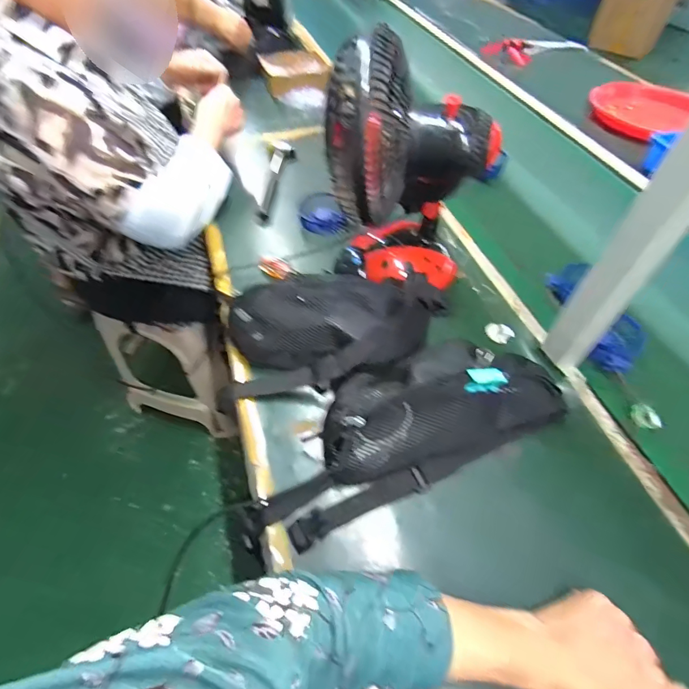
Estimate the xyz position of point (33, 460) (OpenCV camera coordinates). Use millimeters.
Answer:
(-918, 341, 1225)

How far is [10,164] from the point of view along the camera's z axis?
561 mm

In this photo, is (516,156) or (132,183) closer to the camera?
(132,183)

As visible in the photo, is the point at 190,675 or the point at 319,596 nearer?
the point at 190,675

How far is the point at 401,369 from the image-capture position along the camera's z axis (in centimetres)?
50.8

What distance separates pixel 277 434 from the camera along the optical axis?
20.16 inches

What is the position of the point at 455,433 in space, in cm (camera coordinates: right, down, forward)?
(12.7, 10.1, 47.3)

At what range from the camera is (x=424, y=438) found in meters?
0.467

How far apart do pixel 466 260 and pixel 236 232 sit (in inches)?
15.86

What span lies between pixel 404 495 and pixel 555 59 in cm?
132.6

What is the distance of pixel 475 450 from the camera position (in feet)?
1.587

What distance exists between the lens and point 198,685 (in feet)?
0.660

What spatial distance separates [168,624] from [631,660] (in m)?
0.346

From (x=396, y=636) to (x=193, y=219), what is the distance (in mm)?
634

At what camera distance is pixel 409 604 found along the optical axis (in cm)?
30.2

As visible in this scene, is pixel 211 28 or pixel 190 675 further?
pixel 211 28

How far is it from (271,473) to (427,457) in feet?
0.584

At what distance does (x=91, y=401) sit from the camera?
1299 mm

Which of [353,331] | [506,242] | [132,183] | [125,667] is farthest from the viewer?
[506,242]

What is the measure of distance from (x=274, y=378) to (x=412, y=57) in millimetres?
940

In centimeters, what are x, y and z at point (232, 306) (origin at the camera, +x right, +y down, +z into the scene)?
(-16.3, -5.5, 60.2)

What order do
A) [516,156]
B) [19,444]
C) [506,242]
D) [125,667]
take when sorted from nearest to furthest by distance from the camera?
[125,667], [506,242], [516,156], [19,444]

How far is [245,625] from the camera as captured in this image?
0.236 m
